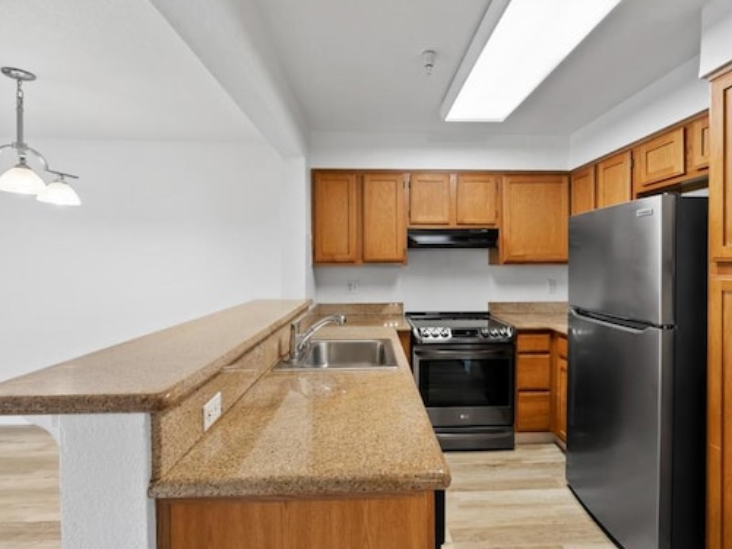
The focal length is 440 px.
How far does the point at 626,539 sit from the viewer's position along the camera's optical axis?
1.87m

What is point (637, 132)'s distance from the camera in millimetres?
2606

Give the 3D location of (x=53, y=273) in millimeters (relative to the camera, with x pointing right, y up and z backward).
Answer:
(-2625, 7, -3887)

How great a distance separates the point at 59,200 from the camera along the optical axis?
2737 millimetres

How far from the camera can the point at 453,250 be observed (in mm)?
3807

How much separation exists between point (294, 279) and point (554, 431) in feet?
7.13

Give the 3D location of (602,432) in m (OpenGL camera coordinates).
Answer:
(1.15, -0.77, -2.05)

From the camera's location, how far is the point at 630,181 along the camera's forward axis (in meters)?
2.70

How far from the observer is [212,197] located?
394 cm

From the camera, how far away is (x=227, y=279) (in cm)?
396

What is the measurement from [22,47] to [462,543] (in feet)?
10.3

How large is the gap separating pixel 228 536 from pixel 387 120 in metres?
2.90

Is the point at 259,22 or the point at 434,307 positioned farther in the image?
the point at 434,307

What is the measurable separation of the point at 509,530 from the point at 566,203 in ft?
8.19

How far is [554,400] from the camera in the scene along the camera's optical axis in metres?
3.06

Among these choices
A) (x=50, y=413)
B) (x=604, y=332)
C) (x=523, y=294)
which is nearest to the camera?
(x=50, y=413)

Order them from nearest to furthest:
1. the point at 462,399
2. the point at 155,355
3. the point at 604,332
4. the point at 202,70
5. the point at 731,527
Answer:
the point at 155,355 < the point at 731,527 < the point at 604,332 < the point at 202,70 < the point at 462,399

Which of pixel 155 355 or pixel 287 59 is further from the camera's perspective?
pixel 287 59

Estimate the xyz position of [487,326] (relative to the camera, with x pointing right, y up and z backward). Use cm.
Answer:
(95, -40, -334)

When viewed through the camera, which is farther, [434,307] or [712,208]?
[434,307]

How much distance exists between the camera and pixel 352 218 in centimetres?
353

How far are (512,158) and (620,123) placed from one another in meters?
0.88

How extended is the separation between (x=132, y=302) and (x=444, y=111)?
3.06 meters
